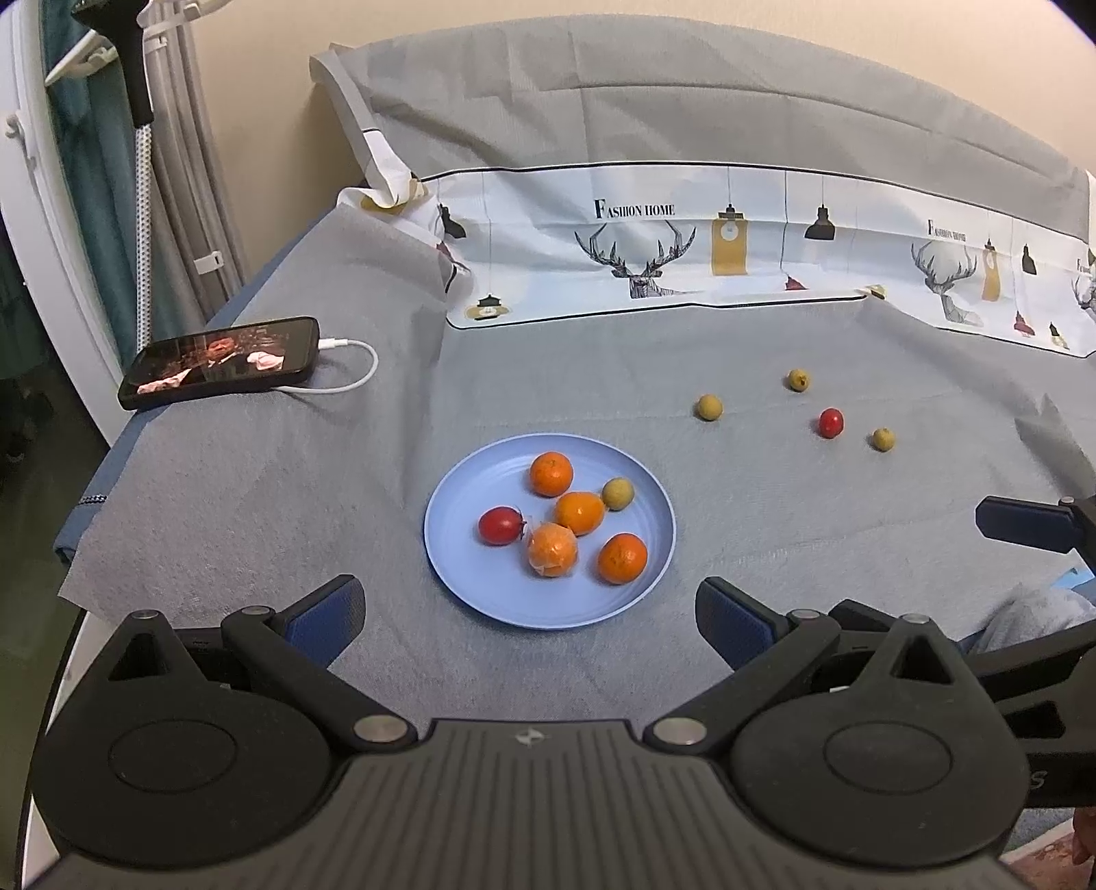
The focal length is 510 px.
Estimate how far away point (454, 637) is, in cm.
33.8
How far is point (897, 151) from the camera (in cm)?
58.8
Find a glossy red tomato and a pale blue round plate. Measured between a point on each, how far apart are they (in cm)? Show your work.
Glossy red tomato: pixel (500, 526), depth ~ 39.7 cm
Pale blue round plate: pixel (496, 582), depth ~ 38.0 cm
Gap across the image ~ 4.1 cm
Depth gap = 39.7 - 38.0 = 1.7 cm
Total distance = sqrt(gap across the image**2 + depth gap**2) = sqrt(4.1**2 + 1.7**2) = 4.4 cm
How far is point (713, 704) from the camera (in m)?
0.065
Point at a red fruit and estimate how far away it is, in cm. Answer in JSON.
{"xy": [831, 422], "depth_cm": 48.4}
